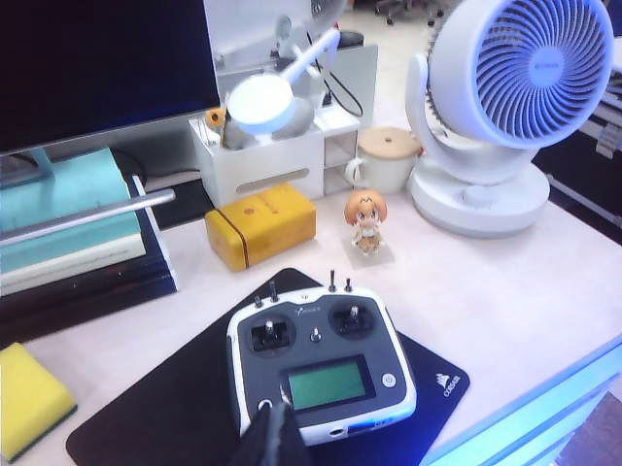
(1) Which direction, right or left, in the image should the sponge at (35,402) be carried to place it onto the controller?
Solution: right
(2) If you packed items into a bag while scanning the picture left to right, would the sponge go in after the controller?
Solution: no
